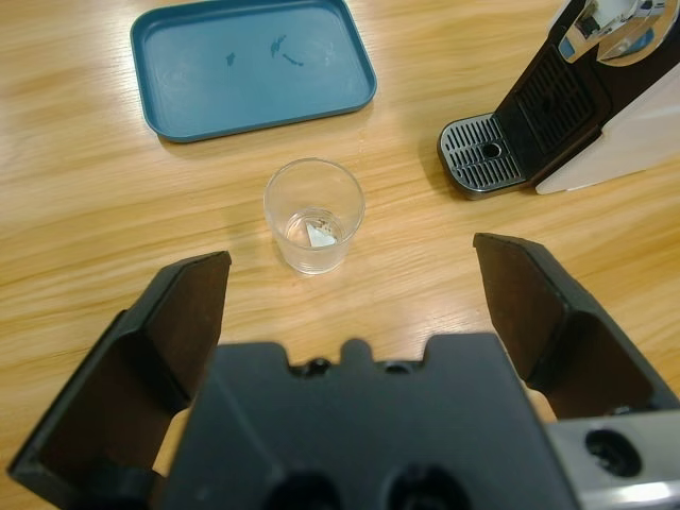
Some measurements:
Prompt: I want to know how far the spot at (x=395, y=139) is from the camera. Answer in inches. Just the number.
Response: 13.5

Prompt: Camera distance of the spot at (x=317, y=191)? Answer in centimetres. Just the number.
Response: 31.6

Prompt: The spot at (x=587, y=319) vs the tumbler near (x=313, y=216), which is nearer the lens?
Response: spot at (x=587, y=319)

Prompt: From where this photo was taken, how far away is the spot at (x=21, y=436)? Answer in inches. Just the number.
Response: 9.3

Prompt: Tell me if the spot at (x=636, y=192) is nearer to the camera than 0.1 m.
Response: No.

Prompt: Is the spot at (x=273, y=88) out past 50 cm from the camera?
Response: No.

